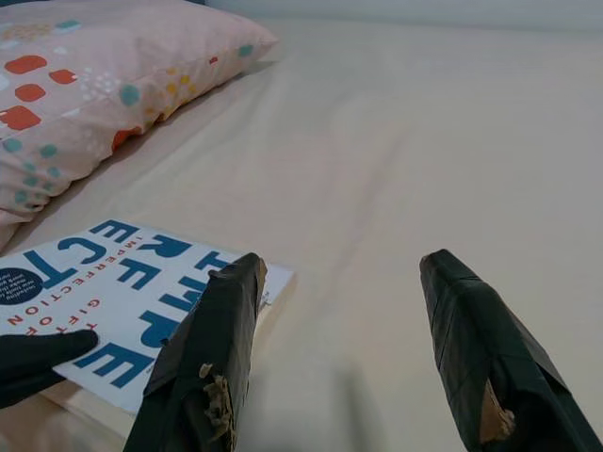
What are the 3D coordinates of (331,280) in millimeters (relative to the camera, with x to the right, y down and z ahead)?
(20, 45, 284)

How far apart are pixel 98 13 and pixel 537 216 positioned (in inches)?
21.68

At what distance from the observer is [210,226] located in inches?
13.70

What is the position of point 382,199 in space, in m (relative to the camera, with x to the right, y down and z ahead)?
(0.074, -0.019, 0.358)

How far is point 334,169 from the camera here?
403 mm

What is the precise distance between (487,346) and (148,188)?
40.2 cm

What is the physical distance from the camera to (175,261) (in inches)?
11.63

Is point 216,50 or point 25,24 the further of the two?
point 216,50

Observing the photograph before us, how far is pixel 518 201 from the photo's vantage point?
33.4 centimetres

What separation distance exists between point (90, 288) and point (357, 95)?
41.4 centimetres

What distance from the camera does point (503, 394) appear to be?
63mm

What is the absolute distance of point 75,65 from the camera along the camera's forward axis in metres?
0.417

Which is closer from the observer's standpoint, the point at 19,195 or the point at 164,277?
the point at 164,277

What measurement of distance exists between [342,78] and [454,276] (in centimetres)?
55.3

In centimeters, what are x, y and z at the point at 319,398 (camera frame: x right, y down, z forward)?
(0.9, 10.1, 21.6)

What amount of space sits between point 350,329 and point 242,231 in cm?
13.8

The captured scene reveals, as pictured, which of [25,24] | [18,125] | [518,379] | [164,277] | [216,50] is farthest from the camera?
[216,50]

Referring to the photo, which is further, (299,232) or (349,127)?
(349,127)

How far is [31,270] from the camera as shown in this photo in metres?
0.282

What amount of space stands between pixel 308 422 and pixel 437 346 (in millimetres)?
143

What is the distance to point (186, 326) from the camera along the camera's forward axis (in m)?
0.072

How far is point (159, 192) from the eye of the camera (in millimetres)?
404

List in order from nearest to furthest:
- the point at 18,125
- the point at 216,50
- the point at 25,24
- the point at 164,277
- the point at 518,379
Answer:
1. the point at 518,379
2. the point at 164,277
3. the point at 18,125
4. the point at 25,24
5. the point at 216,50
